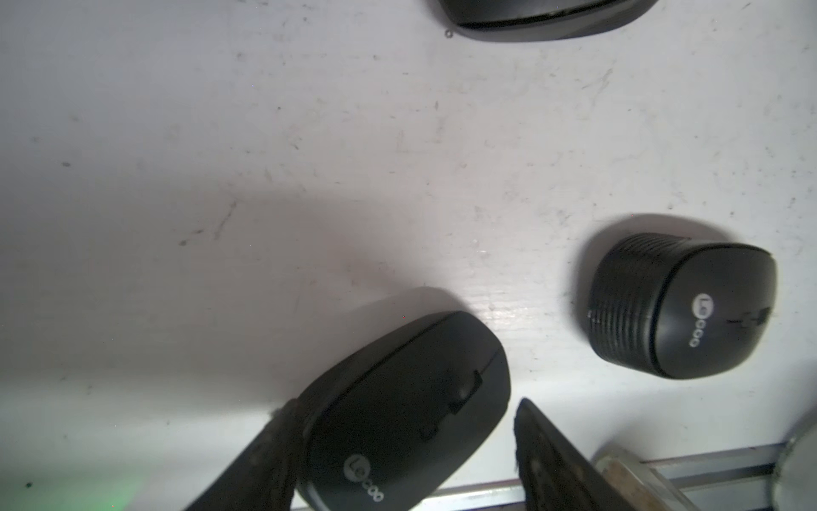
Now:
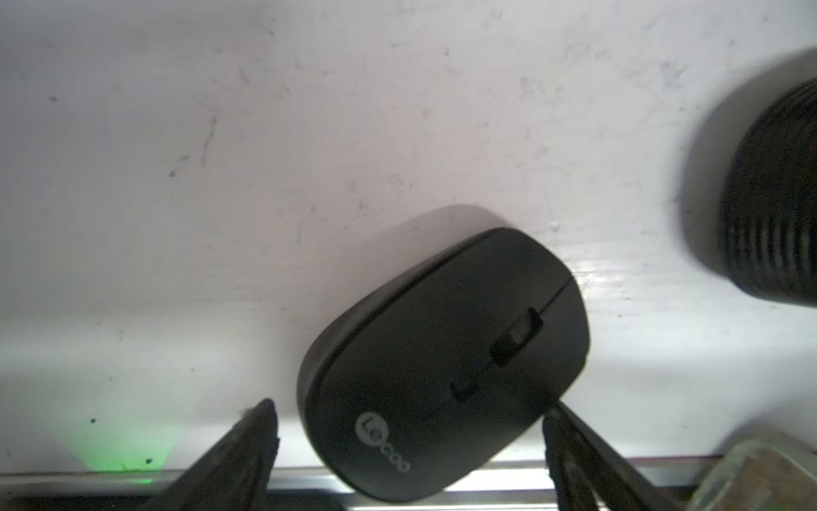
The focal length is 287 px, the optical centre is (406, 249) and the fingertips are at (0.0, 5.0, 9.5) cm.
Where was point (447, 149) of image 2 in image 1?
[423, 248]
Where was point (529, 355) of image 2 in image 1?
[472, 404]
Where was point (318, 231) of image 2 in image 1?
[314, 300]
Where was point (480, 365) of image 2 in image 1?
[440, 414]
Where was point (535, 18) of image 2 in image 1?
[486, 172]
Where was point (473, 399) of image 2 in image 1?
[434, 439]
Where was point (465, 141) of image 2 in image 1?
[436, 244]
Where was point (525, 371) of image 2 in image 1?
[469, 416]
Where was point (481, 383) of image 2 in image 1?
[440, 426]
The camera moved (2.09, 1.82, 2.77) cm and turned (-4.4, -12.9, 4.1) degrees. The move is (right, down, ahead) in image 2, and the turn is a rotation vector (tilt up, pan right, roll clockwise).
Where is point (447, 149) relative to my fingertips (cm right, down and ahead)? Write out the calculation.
In image 1: (423, 248)
Lens distortion: small, but non-square pixels can throw off triangulation
Depth by eye ≈ 9.1 cm
Right of the camera ≈ 1.3 cm
Down from the camera ≈ -3.0 cm
From the fingertips = (right, down, depth) − fingertips = (1.3, -3.0, 9.1) − (0.0, 5.0, 9.5) = (1.3, -8.0, -0.4) cm
Between the fingers? no
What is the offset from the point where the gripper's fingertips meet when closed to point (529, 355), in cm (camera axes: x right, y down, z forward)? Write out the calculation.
In image 1: (472, 404)
Lens distortion: small, but non-square pixels can throw off triangulation
Depth by eye ≈ 8.2 cm
Right of the camera ≈ 3.5 cm
Down from the camera ≈ 2.8 cm
From the fingertips = (right, down, depth) − fingertips = (3.5, 2.8, 8.2) − (0.0, 5.0, 9.5) = (3.5, -2.2, -1.3) cm
Between the fingers? no
